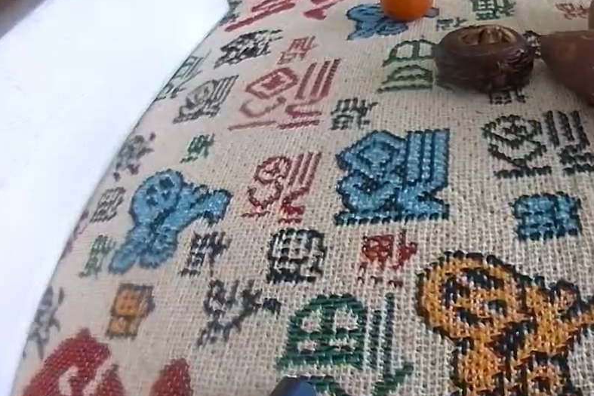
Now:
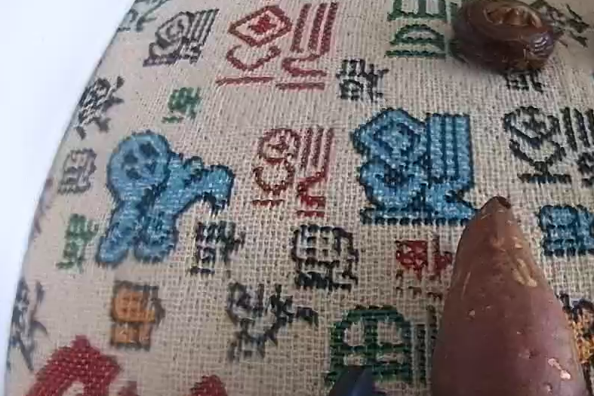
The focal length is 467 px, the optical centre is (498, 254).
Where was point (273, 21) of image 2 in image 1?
[283, 79]
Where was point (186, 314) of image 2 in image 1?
[170, 308]
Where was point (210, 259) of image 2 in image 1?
[198, 262]
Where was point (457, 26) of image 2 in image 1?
[438, 58]
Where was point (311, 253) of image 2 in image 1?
[284, 253]
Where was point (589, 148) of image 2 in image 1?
[573, 141]
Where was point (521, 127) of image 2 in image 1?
[500, 132]
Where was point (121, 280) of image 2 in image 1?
[125, 283]
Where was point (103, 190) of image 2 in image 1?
[126, 216]
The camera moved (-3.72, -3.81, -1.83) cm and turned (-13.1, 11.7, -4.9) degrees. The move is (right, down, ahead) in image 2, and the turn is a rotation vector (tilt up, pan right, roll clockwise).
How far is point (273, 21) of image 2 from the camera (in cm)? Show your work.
Match in image 1: (283, 79)
Lens distortion: too large to triangulate
Depth ~ 17.8 cm
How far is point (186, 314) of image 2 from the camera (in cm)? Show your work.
Match in image 1: (170, 308)
Lens distortion: too large to triangulate
Depth ~ 12.2 cm
